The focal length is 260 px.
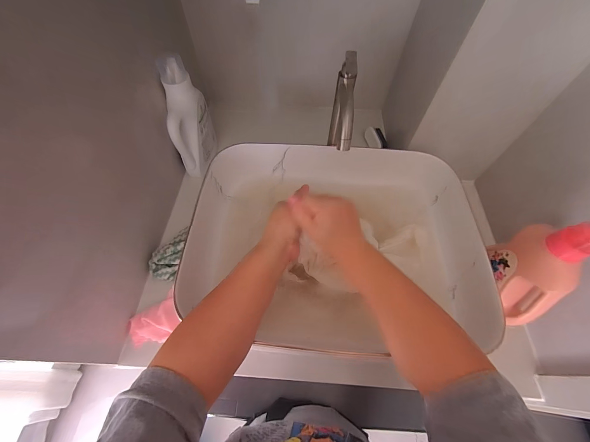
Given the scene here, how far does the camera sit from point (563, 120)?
0.459 metres

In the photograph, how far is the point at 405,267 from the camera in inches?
19.90

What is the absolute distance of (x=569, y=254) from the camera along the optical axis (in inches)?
14.39

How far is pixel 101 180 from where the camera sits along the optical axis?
1.727ft

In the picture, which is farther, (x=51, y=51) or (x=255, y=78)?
(x=255, y=78)

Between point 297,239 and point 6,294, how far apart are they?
0.445 metres

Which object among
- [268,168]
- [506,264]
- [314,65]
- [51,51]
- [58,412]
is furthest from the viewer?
[58,412]

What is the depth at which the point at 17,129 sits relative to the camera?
13.93 inches

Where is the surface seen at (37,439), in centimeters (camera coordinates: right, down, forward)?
(-111.2, 94.3, 109.2)

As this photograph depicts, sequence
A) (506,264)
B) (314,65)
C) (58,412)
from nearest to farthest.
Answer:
(506,264), (314,65), (58,412)

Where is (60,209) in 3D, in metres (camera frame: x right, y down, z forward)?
(-0.416, -0.021, 0.454)

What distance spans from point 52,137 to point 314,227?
441 mm

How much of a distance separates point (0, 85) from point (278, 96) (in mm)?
634

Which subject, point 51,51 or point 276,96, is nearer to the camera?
point 51,51

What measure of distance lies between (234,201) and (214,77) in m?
0.425

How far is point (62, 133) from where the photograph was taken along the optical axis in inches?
16.79

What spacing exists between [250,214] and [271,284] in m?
0.288

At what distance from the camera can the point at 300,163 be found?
58.8 cm

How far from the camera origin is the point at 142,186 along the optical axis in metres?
0.620

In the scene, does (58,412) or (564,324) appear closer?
(564,324)

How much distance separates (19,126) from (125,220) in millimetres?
280

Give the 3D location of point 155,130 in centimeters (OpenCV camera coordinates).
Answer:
(-31.5, -20.3, 57.8)

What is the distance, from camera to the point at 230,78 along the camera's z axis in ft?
2.534
